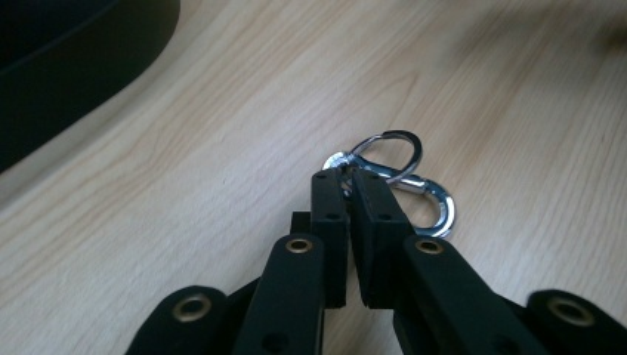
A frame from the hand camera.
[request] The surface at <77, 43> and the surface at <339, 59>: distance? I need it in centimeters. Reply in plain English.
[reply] approx 10.3 cm
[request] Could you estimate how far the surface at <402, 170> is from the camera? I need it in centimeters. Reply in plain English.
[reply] Roughly 11.1 cm from the viewpoint.
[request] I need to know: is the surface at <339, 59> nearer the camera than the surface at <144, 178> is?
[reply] Nope.
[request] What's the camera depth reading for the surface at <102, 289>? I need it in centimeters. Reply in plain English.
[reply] Maybe 10.1 cm.
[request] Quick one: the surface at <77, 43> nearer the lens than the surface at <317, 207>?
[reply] Nope.
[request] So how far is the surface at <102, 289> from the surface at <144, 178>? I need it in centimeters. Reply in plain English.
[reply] I'd say 4.0 cm.
